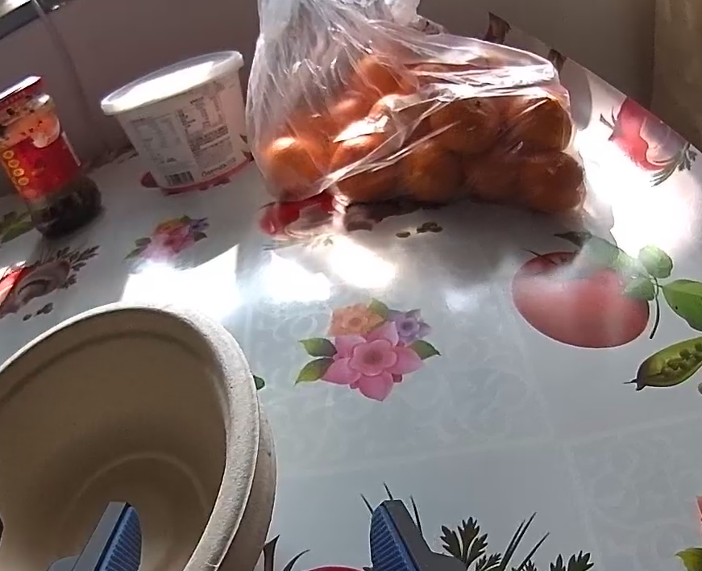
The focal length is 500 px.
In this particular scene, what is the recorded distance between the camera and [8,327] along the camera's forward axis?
0.282 m

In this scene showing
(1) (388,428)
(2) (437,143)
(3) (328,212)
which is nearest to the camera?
(1) (388,428)

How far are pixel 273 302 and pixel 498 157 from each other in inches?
5.91

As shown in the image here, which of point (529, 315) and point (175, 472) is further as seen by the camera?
point (529, 315)

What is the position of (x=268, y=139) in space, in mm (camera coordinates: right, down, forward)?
(-50, -97, 313)

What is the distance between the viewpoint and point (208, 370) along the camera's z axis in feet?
0.452

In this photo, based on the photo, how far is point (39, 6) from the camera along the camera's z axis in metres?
0.428

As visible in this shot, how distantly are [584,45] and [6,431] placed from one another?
627 millimetres

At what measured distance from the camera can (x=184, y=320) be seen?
0.460 feet

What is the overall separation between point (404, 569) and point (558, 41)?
57.4 cm

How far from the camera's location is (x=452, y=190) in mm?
285

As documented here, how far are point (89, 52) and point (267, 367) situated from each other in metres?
0.480

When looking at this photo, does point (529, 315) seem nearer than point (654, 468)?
No

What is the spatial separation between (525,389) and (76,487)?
0.177 meters

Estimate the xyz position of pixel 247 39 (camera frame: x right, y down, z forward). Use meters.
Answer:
(-0.098, -0.273, 0.489)

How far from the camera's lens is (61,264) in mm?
332

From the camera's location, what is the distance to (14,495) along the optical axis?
0.452 ft

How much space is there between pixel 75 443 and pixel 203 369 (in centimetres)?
6.8

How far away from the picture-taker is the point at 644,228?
25.1 centimetres

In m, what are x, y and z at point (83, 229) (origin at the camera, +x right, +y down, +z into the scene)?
(-0.220, -0.055, 0.374)

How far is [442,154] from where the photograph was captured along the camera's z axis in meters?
0.273

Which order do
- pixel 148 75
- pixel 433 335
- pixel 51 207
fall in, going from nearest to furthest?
pixel 433 335 → pixel 51 207 → pixel 148 75

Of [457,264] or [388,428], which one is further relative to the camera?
[457,264]
